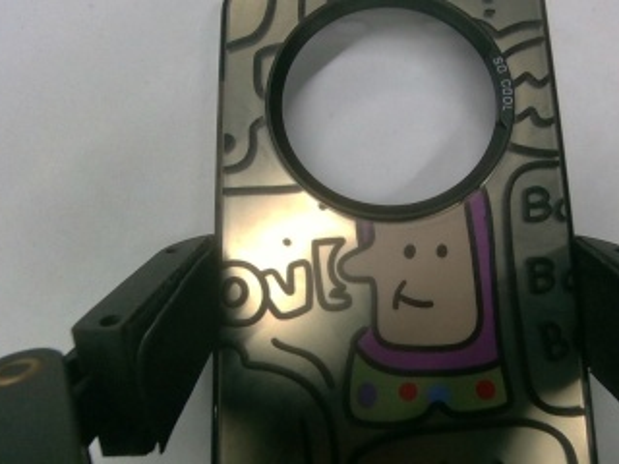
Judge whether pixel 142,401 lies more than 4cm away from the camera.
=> Yes
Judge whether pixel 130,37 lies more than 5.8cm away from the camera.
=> Yes
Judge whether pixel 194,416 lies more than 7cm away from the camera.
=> Yes
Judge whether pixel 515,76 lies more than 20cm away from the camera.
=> No
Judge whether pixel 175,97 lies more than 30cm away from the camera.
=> No
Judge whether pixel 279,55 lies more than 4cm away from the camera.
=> Yes
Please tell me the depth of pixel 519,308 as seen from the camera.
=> Approx. 7.8cm
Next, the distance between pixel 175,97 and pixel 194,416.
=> Approx. 7.9cm
